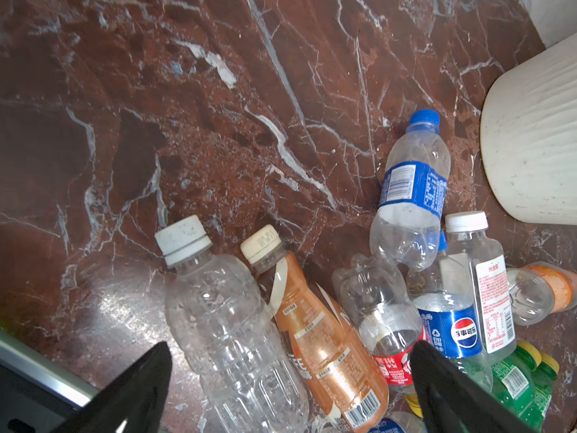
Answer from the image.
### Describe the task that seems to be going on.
The gripper seems to be picking up or sorting plastic bottles.

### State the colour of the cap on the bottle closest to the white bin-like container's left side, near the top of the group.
The cap is blue.

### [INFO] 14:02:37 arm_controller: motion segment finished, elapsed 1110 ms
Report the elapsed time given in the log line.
1110 ms

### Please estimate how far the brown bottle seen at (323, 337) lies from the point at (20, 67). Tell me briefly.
27.7 cm or so.

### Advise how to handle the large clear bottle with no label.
Grip gently around the middle; it may crush.

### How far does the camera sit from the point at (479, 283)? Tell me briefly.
The camera is 26.1 cm from the point at (479, 283).

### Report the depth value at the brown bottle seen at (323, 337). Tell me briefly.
18.3 cm, roughly.

